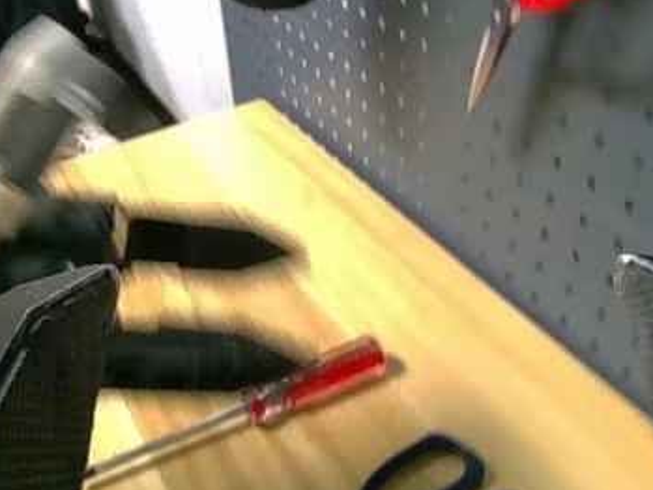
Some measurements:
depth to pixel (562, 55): 38cm
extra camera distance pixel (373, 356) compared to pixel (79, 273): 35cm
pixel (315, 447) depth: 41cm
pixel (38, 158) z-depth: 24cm
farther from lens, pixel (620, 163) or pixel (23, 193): pixel (620, 163)
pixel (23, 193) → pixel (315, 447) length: 23cm
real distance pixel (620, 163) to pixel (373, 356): 18cm
